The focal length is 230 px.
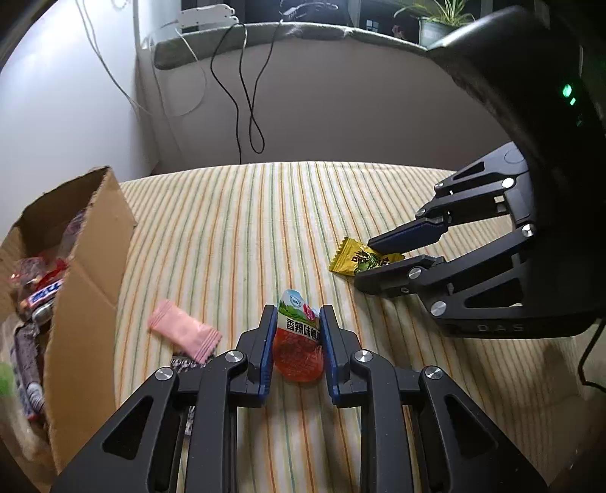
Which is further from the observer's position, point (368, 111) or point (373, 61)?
point (368, 111)

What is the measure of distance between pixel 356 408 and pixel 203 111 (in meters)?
0.588

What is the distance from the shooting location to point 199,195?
20.4cm

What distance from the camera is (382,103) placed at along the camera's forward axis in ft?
1.477

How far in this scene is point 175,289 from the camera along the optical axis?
142 mm

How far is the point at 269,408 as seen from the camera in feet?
0.327

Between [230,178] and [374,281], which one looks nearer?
[374,281]

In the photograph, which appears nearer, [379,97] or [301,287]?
[301,287]

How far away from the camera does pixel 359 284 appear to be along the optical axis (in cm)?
14.3

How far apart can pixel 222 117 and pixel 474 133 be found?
2.395 ft

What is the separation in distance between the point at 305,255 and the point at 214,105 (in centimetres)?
47.3

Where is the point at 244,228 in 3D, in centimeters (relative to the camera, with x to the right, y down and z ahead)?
(-4.2, -1.9, 17.8)

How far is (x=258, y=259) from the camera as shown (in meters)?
0.160

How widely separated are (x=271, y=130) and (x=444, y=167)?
21.29 inches

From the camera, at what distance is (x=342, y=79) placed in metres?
0.405

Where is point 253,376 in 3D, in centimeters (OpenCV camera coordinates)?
(-1.6, 4.3, 7.2)

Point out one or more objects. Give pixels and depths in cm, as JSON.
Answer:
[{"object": "red jelly cup", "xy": [297, 343], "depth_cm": 9.7}, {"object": "packet", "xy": [359, 260], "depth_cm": 15.1}, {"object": "pink sachet", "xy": [184, 335], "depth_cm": 12.1}]

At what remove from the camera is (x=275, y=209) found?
7.57 inches
